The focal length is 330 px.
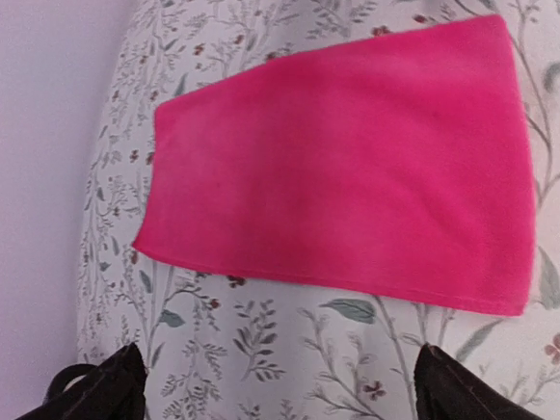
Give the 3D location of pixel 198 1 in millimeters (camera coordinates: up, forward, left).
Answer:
(251, 333, 99)

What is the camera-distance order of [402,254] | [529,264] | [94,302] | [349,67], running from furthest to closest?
[94,302] → [349,67] → [402,254] → [529,264]

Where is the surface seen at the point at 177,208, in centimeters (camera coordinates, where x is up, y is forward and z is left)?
(0.1, 27.0, 8.7)

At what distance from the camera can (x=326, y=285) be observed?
0.19 m

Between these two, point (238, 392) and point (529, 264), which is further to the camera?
point (238, 392)

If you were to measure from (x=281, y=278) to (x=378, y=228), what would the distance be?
0.07 metres

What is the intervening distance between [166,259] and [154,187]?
2.78 inches

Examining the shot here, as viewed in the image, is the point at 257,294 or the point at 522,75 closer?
the point at 522,75

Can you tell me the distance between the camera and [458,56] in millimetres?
149

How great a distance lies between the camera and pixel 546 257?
0.403 ft

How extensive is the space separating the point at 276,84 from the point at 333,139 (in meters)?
0.06

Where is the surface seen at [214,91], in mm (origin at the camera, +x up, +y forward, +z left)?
(98, 259, 55)

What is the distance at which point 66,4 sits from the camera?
1.247 feet

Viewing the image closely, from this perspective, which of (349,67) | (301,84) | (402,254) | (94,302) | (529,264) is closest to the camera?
(529,264)

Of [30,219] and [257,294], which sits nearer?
[257,294]

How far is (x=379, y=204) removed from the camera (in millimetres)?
174

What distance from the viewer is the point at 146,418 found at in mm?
286

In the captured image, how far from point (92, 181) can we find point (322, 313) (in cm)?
39.2

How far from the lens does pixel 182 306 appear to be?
267mm

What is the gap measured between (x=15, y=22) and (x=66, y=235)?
34.0 cm

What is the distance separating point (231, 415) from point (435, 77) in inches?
10.62

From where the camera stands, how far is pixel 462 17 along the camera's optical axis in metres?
0.16

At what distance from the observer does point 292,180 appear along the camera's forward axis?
20.3 cm
